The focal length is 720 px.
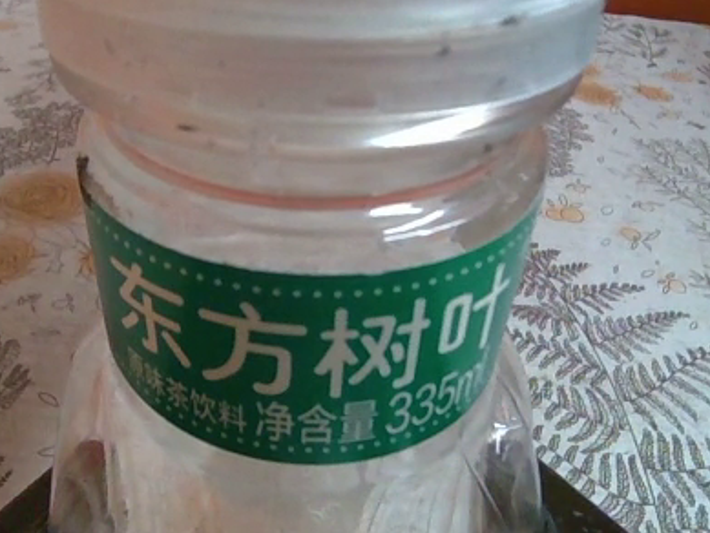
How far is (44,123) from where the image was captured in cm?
33.0

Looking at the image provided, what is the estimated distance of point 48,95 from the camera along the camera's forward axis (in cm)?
35.4

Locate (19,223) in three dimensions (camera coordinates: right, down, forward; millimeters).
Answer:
(-131, -17, 265)

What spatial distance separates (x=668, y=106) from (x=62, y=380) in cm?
35.8

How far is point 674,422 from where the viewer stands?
224 mm

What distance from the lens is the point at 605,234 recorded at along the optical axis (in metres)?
0.302

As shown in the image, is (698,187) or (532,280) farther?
(698,187)

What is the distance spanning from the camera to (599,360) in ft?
0.793

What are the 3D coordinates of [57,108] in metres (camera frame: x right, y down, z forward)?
(-0.150, -0.080, 0.344)

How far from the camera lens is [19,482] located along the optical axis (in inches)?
7.04

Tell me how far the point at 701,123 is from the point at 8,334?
36.3 cm

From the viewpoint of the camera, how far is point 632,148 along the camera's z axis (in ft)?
1.211

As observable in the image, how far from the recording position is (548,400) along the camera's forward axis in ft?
0.738

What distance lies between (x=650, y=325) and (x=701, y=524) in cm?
7.9

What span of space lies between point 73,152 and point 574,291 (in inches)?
8.65

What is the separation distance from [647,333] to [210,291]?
230 millimetres

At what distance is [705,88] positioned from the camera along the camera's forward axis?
17.41 inches

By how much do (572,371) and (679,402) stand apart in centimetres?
3.2

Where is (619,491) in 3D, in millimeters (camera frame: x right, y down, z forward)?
(71, 60, 201)
